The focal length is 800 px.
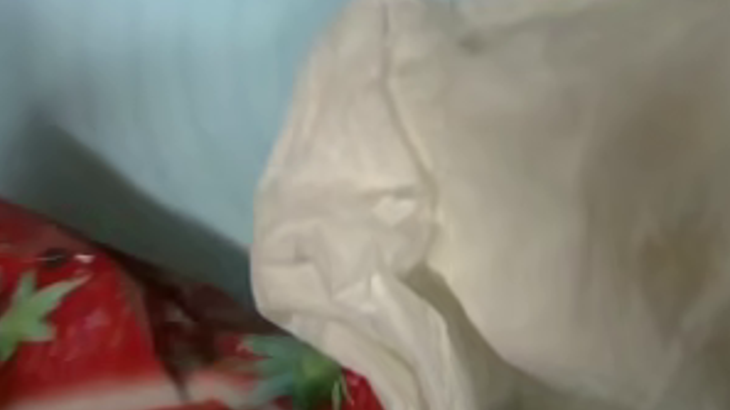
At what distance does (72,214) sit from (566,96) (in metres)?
0.077

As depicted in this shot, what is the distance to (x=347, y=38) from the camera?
0.395ft

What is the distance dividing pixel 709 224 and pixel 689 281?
10 mm

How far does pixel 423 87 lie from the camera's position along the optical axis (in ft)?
0.404

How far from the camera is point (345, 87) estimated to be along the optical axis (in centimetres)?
12.2

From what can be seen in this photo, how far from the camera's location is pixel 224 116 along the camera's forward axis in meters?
0.120

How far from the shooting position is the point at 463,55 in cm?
12.4

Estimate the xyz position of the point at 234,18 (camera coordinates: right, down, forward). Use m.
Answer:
(-0.019, -0.028, 0.119)

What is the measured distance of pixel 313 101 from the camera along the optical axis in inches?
4.72

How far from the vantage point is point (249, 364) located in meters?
0.103

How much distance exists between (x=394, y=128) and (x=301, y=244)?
23 millimetres

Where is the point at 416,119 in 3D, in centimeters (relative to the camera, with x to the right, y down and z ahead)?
(0.8, -1.3, 12.3)

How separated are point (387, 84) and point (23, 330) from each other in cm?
6.0

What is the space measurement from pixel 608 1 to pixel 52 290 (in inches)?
3.61

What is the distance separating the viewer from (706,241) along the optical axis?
12.8cm

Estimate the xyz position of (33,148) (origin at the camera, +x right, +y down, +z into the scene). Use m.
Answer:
(-0.046, -0.008, 0.117)

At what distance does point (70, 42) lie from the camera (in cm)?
11.7

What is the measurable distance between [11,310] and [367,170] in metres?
0.051
